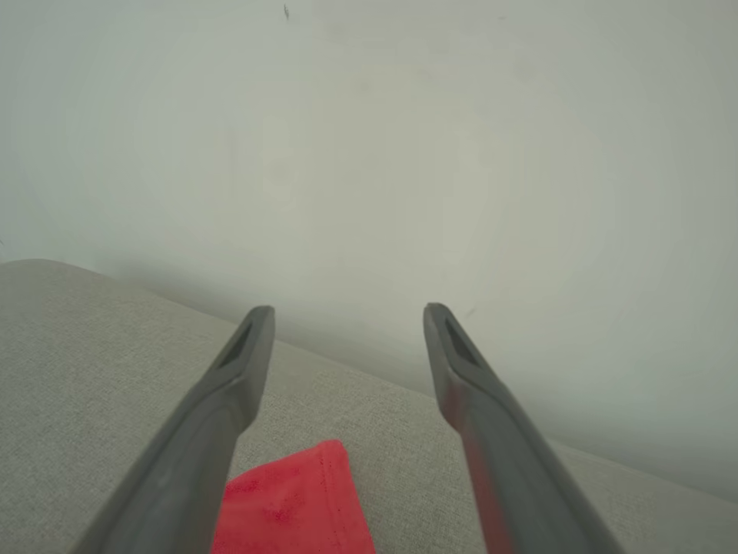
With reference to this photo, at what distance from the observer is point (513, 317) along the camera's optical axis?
36.0cm

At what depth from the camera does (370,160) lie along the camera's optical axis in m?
0.35

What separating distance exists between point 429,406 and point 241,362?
0.22 m

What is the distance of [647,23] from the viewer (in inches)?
8.94

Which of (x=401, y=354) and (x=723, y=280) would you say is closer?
(x=723, y=280)

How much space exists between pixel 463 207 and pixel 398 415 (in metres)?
0.18

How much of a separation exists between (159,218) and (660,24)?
552mm

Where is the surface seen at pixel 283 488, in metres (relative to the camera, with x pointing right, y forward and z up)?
(-0.051, 0.214, -0.127)

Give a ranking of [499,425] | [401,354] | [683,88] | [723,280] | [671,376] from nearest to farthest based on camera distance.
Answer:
[499,425]
[683,88]
[723,280]
[671,376]
[401,354]

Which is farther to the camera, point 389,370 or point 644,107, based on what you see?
point 389,370

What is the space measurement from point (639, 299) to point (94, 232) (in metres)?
0.74

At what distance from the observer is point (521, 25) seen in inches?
10.03

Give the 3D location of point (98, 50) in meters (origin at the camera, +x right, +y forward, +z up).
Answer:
(-0.304, 0.424, 0.255)

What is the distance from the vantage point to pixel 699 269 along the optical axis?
27.3 cm

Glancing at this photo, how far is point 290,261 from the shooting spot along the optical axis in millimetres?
453

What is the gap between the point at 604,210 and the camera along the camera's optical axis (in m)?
0.28

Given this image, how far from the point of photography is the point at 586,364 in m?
0.35

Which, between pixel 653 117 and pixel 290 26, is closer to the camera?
pixel 653 117

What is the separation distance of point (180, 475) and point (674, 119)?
0.32 m

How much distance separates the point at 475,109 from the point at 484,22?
0.05 metres

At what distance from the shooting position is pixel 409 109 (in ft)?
1.02

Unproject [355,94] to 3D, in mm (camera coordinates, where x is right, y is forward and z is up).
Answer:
(-11, 325, 152)

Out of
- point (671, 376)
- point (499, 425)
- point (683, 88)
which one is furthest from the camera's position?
point (671, 376)
